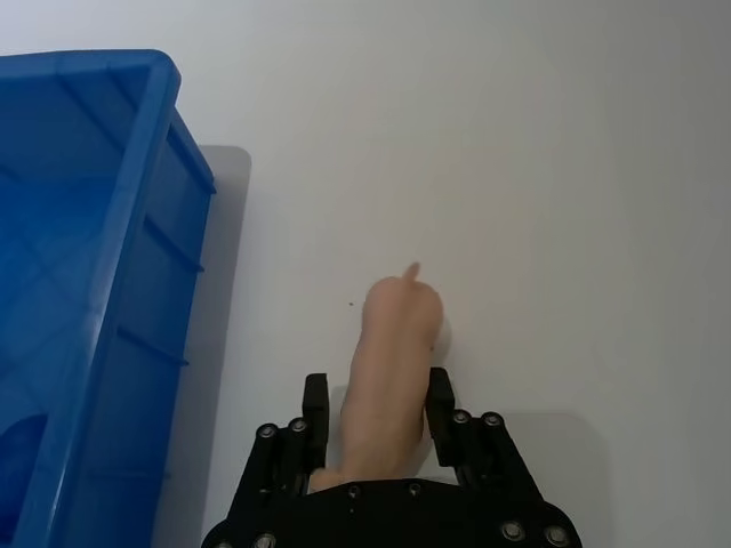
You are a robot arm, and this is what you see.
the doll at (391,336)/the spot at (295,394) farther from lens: The spot at (295,394).
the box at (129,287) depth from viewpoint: 0.160m.
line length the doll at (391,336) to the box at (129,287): 0.095m.
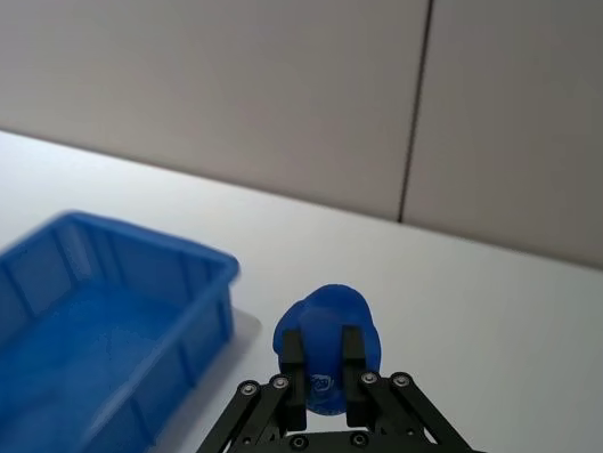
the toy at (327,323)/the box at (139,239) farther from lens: The box.
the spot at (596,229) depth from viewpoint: 0.413m.
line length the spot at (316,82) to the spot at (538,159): 0.226m.
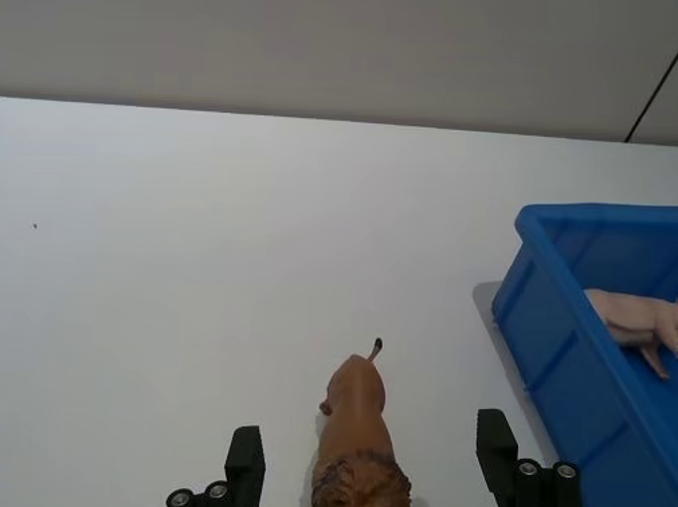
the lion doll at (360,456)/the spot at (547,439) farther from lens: The spot at (547,439).
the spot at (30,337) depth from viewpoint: 0.239m.
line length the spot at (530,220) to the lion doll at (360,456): 0.151m.
